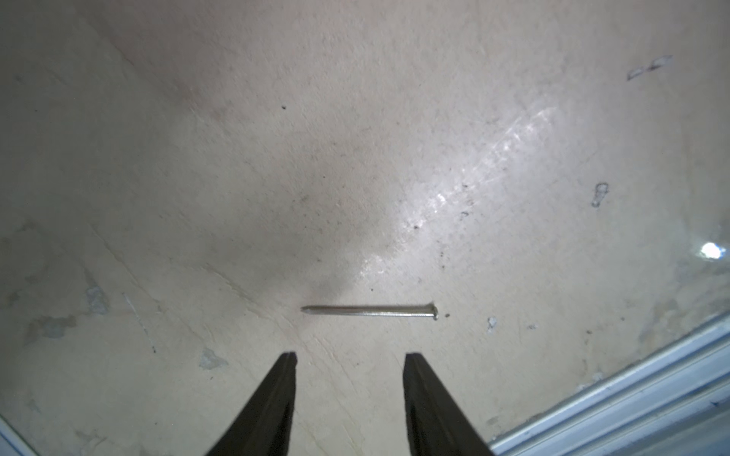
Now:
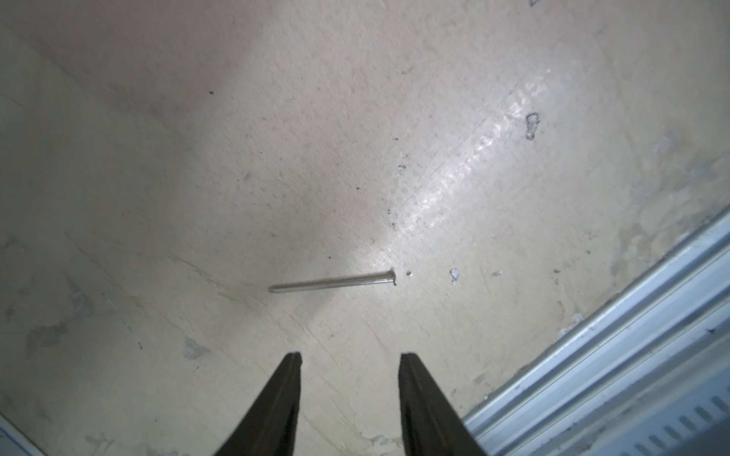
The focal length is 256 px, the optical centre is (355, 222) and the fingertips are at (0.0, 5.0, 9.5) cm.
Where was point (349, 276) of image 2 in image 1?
[387, 306]
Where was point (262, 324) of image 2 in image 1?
[288, 344]
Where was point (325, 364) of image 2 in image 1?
[344, 390]
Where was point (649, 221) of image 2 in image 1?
[685, 298]
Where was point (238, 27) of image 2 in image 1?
[326, 45]
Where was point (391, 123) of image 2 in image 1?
[464, 169]
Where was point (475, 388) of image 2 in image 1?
[486, 429]
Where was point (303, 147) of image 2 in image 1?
[369, 178]
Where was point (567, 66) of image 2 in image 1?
[647, 144]
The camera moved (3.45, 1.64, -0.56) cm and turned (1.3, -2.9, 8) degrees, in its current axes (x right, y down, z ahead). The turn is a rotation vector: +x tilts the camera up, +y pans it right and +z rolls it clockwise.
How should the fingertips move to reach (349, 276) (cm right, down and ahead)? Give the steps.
In image 1: (387, 306)
Lens distortion: small
Without the rotation = (387, 306) rotated by (-1.3, 2.9, -8) degrees = (413, 307)
Parallax in x = 413 − 349 = 64 px
Pixels from centre = 413 − 355 = 58 px
Depth = (focal length × move right − pixels from centre × move ahead) / parallax = (256 × 3.45 − 58 × (-0.56)) / 64 = (883.2 − (-32.48)) / 64 = 915.68 / 64 = 14.3 cm
Right of the camera = (x − centre x) × depth / focal length = (349 − 355) × 14.3 / 256 = -0.3 cm
Down from the camera = (y − centre y) × depth / focal length = (276 − 222) × 14.3 / 256 = 3.0 cm
Offset = (right, down, depth) − fingertips = (-0.3, 3.0, 14.3) − (0.0, 5.0, 9.5) = (-0.3, -2.0, 4.8) cm
Between the fingers? no
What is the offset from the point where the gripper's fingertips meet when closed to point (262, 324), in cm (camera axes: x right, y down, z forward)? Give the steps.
In image 1: (288, 344)
Lens distortion: small
Without the rotation = (288, 344) rotated by (-1.3, 2.9, -8) degrees = (319, 357)
Parallax in x = 319 − 262 = 57 px
Pixels from centre = 319 − 355 = -36 px
Depth = (focal length × move right − pixels from centre × move ahead) / parallax = (256 × 3.45 − (-36) × (-0.56)) / 57 = (883.2 − 20.16) / 57 = 863.04 / 57 = 15.1 cm
Right of the camera ≈ -5.5 cm
Down from the camera ≈ 5.7 cm
Offset = (right, down, depth) − fingertips = (-5.5, 5.7, 15.1) − (0.0, 5.0, 9.5) = (-5.5, 0.7, 5.6) cm
Between the fingers? no
